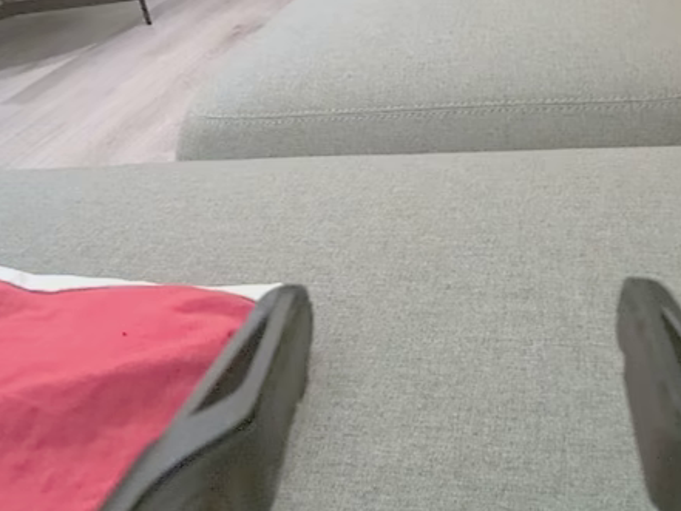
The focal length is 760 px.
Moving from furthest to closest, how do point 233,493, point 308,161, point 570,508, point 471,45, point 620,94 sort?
1. point 471,45
2. point 620,94
3. point 308,161
4. point 570,508
5. point 233,493

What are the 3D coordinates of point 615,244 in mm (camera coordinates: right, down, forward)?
(135, -5, 360)

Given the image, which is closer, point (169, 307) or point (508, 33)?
point (169, 307)

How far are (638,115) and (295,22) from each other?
1.376 ft

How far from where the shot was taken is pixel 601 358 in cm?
29.5

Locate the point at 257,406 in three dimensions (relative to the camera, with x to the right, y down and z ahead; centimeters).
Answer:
(-0.9, 1.7, 8.9)

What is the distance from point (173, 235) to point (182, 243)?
0.043 feet

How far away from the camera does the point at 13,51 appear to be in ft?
8.04

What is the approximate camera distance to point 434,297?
0.35 meters

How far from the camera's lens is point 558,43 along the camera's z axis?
2.293 feet

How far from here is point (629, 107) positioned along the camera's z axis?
0.63m

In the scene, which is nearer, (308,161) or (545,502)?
(545,502)

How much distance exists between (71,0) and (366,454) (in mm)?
2742

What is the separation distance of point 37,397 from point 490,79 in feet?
1.68

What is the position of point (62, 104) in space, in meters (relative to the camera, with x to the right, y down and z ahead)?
(-0.660, -0.366, 1.937)

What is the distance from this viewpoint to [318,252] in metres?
0.41

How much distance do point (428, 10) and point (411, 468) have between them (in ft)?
2.09

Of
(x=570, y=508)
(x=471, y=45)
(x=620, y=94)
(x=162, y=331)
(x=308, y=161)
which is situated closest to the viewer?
(x=570, y=508)

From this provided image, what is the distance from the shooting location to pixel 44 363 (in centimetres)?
28.8

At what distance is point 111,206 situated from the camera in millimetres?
519

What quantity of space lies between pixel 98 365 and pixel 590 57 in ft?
1.78

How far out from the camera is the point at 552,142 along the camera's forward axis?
0.65 metres

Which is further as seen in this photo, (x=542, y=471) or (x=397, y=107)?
(x=397, y=107)
